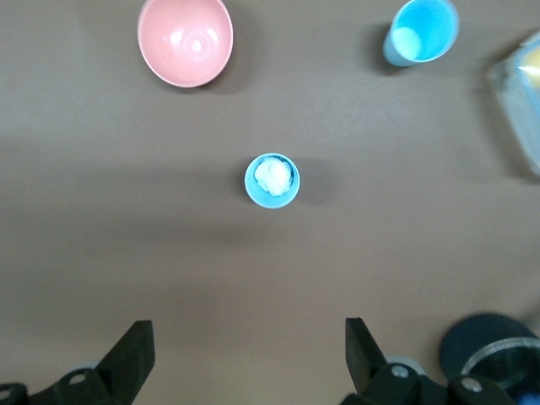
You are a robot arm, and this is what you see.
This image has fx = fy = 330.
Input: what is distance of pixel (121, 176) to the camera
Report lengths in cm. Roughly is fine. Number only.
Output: 55
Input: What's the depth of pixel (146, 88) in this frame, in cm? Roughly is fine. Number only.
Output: 51
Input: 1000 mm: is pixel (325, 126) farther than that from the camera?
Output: no
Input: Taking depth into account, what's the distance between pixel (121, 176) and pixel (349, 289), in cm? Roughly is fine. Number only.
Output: 43
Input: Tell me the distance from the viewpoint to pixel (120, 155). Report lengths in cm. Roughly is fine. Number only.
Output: 54
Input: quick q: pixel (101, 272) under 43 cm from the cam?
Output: no
